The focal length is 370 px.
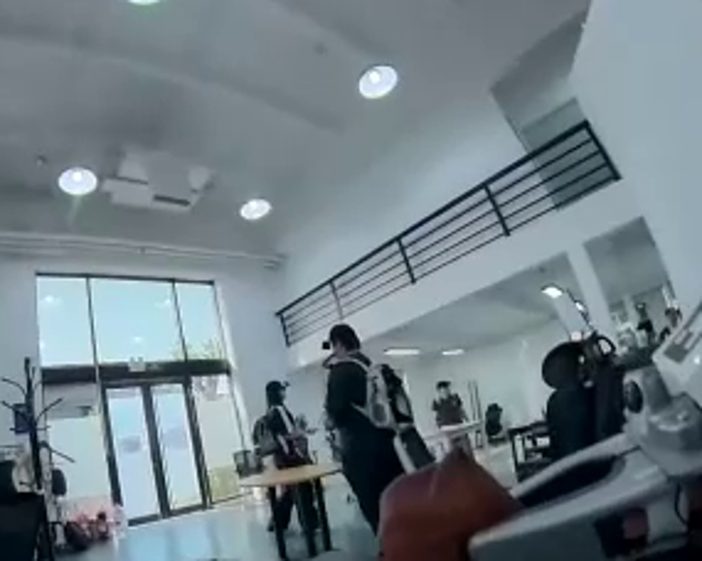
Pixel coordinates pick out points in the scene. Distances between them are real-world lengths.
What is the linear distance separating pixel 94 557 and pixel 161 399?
2899mm

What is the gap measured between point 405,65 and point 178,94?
10.002 feet

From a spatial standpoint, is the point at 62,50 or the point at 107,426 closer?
the point at 62,50

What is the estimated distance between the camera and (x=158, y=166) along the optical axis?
5067 mm

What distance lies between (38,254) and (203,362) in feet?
11.18

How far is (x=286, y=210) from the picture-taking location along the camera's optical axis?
7330 mm

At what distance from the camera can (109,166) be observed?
4.79m

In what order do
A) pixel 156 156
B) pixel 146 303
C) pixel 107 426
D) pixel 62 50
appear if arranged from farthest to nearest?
pixel 146 303 → pixel 156 156 → pixel 107 426 → pixel 62 50

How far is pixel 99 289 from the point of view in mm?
5204

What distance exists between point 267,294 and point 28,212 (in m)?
4.67

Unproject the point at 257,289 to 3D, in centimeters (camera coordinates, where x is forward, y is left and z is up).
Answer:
(734.9, 182.9, -13.7)

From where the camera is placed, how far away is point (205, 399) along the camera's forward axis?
5768 millimetres

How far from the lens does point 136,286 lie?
227.84 inches

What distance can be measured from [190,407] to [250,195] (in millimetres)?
3939

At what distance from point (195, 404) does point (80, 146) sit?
4.50 m

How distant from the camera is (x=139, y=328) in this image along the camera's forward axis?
5.44 meters

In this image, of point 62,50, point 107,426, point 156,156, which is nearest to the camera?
point 62,50

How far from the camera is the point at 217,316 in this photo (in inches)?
264.17

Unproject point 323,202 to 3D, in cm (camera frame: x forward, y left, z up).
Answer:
(715.2, 46.4, 144.3)

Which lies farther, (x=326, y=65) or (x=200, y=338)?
(x=200, y=338)

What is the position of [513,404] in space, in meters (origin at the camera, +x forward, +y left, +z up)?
(5.350, -2.424, -1.659)

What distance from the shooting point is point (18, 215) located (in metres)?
4.21

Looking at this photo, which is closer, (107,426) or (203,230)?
(107,426)
